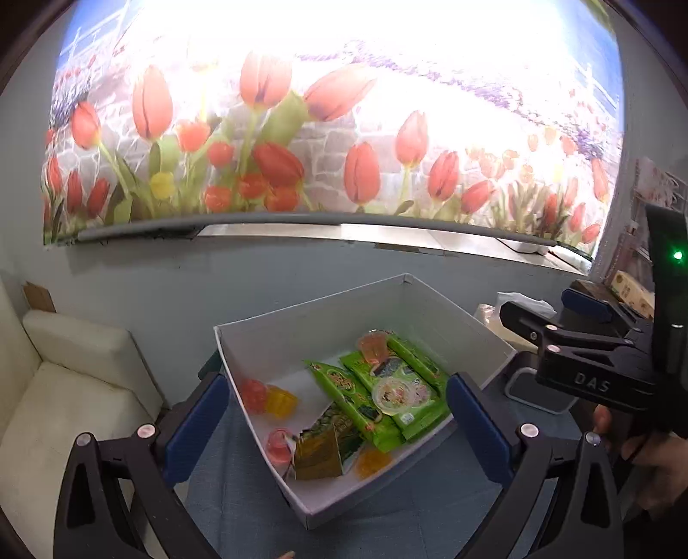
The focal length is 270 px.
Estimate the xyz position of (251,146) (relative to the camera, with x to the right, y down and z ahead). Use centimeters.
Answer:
(-13.4, -22.6, 33.5)

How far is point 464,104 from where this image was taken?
1.044 ft

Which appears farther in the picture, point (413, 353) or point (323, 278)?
point (323, 278)

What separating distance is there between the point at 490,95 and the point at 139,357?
1034 mm

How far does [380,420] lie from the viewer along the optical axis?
0.28 meters

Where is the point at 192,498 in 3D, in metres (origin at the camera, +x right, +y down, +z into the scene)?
(-0.160, 0.217, 0.189)

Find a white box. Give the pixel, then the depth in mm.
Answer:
(301, 327), 323 mm

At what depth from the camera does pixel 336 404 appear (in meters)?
0.30

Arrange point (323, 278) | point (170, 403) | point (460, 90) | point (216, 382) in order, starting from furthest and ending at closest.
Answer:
point (170, 403)
point (323, 278)
point (460, 90)
point (216, 382)

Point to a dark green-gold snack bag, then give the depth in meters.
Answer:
(327,443), 0.235 meters

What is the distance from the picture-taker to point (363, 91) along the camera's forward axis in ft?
1.00

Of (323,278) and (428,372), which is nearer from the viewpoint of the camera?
(428,372)

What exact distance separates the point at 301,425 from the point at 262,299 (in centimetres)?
29.3

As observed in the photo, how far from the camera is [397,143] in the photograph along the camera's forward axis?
0.36 m

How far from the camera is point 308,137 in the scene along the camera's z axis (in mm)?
339

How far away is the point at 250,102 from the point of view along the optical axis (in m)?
0.29

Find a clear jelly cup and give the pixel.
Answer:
[395, 394]

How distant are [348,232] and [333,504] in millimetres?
442

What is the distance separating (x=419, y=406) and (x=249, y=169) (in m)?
0.41

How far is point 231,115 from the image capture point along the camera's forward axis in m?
0.30

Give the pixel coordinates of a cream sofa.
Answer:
(64,387)
